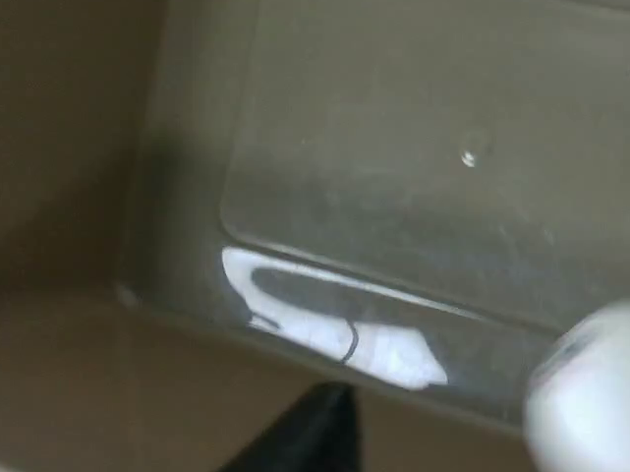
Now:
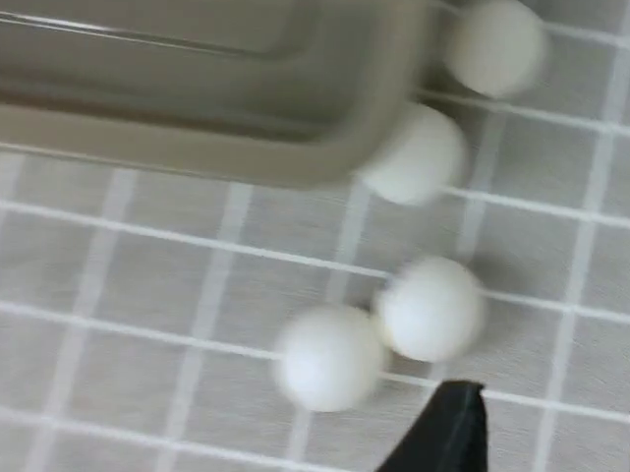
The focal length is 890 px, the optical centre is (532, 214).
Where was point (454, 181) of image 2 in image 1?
out of view
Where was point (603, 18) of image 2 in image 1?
out of view
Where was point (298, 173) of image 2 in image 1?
out of view
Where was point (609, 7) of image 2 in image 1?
out of view
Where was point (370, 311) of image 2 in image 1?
out of view
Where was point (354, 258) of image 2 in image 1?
out of view
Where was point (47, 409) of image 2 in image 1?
out of view
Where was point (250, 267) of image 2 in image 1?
out of view
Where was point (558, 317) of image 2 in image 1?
out of view
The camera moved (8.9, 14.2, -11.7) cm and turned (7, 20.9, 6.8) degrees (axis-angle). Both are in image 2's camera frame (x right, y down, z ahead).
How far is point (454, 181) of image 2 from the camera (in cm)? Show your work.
Same point in image 1: out of view, so can't triangulate
Depth by eye ~ 35.9 cm
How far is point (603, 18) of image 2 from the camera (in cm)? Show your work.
Same point in image 1: out of view, so can't triangulate
Depth by eye ~ 37.1 cm
